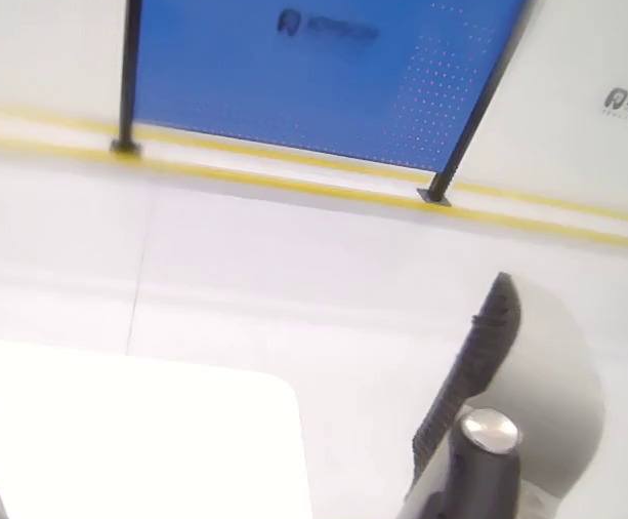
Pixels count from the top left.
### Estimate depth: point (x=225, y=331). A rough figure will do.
5 feet

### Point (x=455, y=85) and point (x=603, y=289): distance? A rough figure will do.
3 feet

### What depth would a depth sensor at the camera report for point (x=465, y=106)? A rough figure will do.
7 feet

